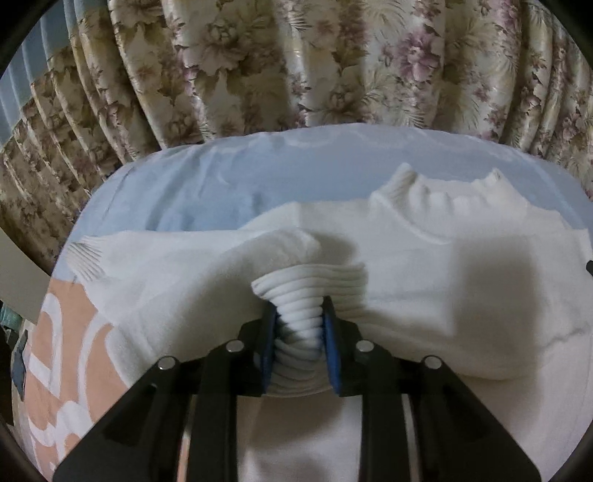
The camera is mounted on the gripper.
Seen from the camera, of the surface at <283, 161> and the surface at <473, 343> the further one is the surface at <283, 161>.
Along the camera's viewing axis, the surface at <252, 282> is 114 mm out.
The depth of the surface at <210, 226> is 194 mm.
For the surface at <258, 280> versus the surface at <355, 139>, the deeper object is the surface at <355, 139>.
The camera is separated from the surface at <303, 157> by 238 mm.
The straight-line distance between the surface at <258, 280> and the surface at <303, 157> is 170 mm.
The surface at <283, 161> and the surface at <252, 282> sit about 164 mm from each other.
